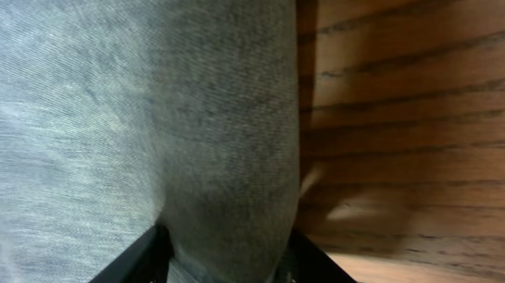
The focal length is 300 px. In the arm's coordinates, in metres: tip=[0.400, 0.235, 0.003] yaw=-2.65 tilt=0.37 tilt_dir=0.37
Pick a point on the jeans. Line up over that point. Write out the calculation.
Jeans: at (112, 82)
Going straight down, the gripper lands at: (221, 242)
Error right in the image ≈ -0.040 m
Error up in the image ≈ 0.046 m
Image right, in the arm's axes = (cos(yaw), sin(yaw)) = (cos(-2.65), sin(-2.65)) = (-0.882, -0.472)
Image up, in the arm's axes = (-sin(yaw), cos(yaw)) = (0.472, -0.882)
Move = error right × image right + error up × image up = -0.040 × (-0.882, -0.472) + 0.046 × (0.472, -0.882) = (0.057, -0.022) m
New position = tip + move = (0.400, 0.235) + (0.057, -0.022) = (0.457, 0.213) m
Length of the move = √(0.057² + (-0.022)²) = 0.061 m
Already lined up (within 0.02 m)? 0.061 ≥ 0.02, so no
